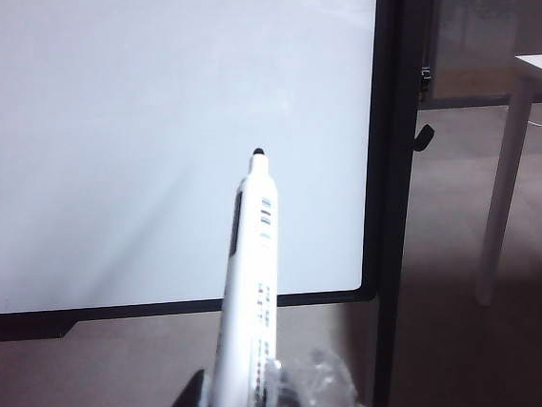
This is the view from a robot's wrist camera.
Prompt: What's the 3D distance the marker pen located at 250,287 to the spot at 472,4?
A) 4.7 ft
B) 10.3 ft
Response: B

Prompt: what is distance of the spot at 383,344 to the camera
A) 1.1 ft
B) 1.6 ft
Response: B

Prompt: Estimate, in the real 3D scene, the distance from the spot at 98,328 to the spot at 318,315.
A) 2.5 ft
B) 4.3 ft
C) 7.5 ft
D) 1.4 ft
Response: A

